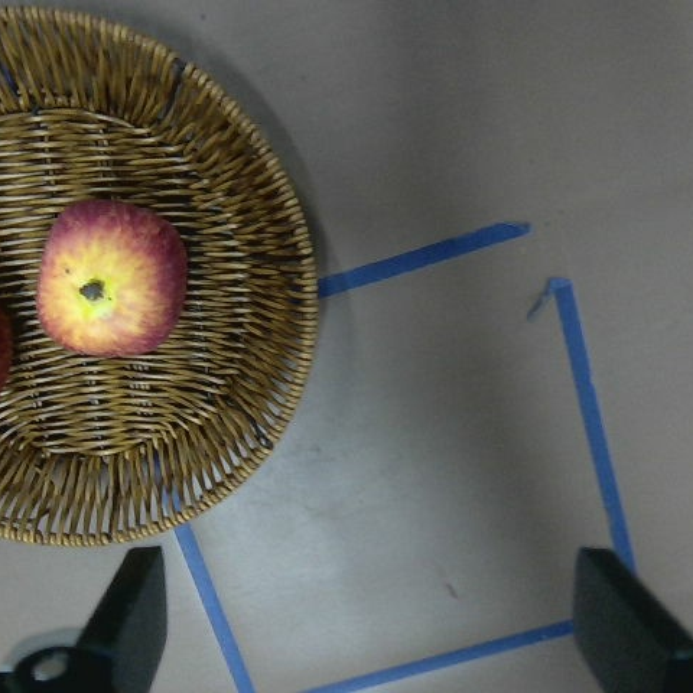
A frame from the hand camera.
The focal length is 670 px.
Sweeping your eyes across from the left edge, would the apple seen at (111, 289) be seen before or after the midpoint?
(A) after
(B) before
(B) before
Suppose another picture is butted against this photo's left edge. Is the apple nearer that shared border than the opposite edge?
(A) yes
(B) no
(A) yes
